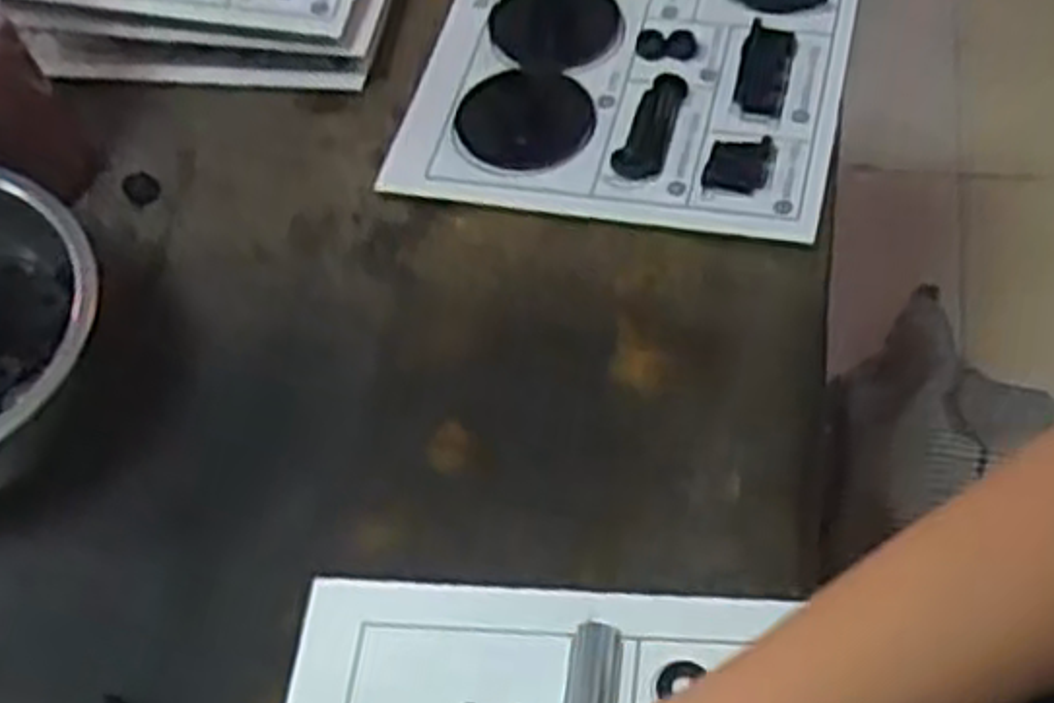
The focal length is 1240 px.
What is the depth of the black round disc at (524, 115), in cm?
64.9
